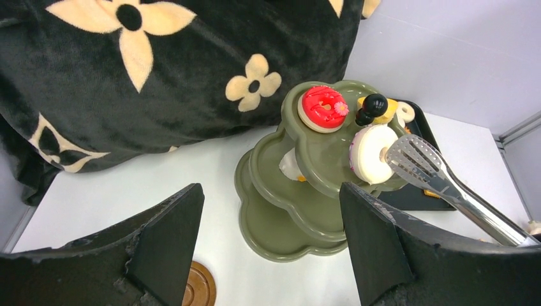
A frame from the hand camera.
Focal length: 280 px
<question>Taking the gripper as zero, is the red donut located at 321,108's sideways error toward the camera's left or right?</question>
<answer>right</answer>
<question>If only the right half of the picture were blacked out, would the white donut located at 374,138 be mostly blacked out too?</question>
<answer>yes</answer>
